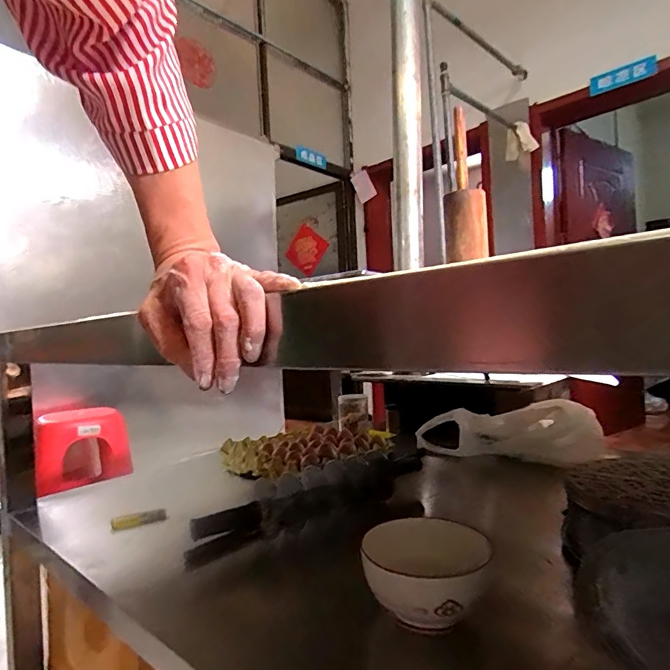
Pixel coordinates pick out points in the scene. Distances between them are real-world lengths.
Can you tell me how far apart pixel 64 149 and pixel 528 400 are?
2.541m

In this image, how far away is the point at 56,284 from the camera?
2.274 meters

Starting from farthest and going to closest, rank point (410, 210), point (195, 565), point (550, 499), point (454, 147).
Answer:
1. point (454, 147)
2. point (410, 210)
3. point (550, 499)
4. point (195, 565)

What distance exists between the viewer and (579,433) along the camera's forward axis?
959 mm

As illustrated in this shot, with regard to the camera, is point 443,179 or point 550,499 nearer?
point 550,499

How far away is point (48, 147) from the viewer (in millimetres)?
2339

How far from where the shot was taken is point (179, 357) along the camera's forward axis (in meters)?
0.313

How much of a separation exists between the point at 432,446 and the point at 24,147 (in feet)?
8.021

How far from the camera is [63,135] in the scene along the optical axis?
2.400 metres

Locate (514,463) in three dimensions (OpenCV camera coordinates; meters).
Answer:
(0.407, 0.291, 1.033)

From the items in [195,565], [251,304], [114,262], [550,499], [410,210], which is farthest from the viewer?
[114,262]

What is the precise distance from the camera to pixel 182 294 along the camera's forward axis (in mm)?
302

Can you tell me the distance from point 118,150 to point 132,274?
237.8 centimetres

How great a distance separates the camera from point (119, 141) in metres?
0.347

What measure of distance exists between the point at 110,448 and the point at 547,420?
64.70 inches

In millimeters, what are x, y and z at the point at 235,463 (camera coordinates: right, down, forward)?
(-222, 288, 1019)

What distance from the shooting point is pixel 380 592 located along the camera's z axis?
0.457 m

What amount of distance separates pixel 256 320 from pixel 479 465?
93.2cm

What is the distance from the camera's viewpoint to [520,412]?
1.094m

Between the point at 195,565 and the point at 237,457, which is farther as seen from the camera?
the point at 237,457

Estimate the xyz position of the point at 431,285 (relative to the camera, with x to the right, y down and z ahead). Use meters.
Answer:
(0.168, -0.085, 0.790)

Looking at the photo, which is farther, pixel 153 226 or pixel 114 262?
pixel 114 262

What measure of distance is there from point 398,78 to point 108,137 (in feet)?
5.028
